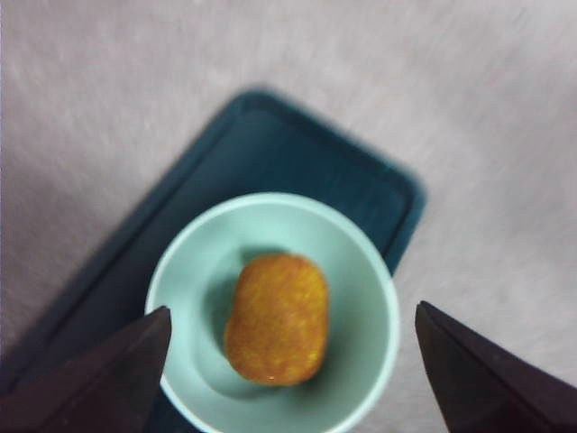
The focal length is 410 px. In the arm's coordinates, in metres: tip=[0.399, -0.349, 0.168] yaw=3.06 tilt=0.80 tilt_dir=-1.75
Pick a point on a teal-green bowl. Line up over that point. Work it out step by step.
Teal-green bowl: pixel (360, 271)
Spot straight below the gripper: (280, 352)
Offset right in the image ≈ 0.045 m
Offset up in the image ≈ 0.044 m
Image right, in the arm's axes = (cos(yaw), sin(yaw)) = (cos(3.06), sin(3.06)) = (-0.997, 0.082)
Image up, in the arm's axes = (-sin(yaw), cos(yaw)) = (-0.082, -0.997)
Move = offset right × image right + offset up × image up = 0.045 × (-0.997, 0.082) + 0.044 × (-0.082, -0.997) = (-0.048, -0.040) m
Target = tip + move = (0.399, -0.349) + (-0.048, -0.040) = (0.351, -0.389) m
Length of the move = √((-0.048)² + (-0.040)²) = 0.062 m
Already lined up (within 0.02 m)? 0.062 ≥ 0.02, so no
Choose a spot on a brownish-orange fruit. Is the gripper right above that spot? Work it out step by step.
Brownish-orange fruit: pixel (275, 317)
Spot straight below the gripper: (280, 352)
Offset right in the image ≈ -0.002 m
Offset up in the image ≈ 0.016 m
Image right, in the arm's axes = (cos(yaw), sin(yaw)) = (cos(3.06), sin(3.06)) = (-0.997, 0.082)
Image up, in the arm's axes = (-sin(yaw), cos(yaw)) = (-0.082, -0.997)
Move = offset right × image right + offset up × image up = -0.002 × (-0.997, 0.082) + 0.016 × (-0.082, -0.997) = (0.001, -0.016) m
Target = tip + move = (0.399, -0.349) + (0.001, -0.016) = (0.400, -0.365) m
Length of the move = √(0.001² + (-0.016)²) = 0.016 m
Lined up (within 0.02 m)? 0.016 < 0.02, so yes
